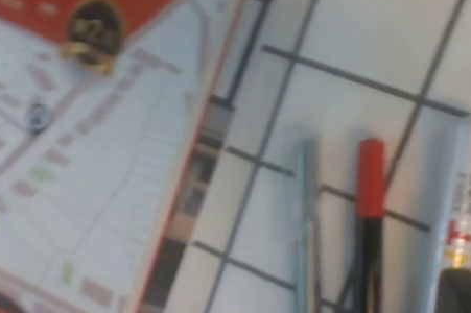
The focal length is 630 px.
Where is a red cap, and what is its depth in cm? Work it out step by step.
Location: (371, 153)
Edge pixels: (370, 139), (370, 216)
Span in the image = 216 − 139 = 77 px
Actual span ≈ 2.6 cm
Depth = focal length × actual span ÷ span in the image = 630 × 2.6 ÷ 77 = 21.3 cm
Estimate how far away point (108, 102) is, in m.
0.235
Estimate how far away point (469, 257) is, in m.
0.201
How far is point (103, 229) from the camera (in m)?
0.241
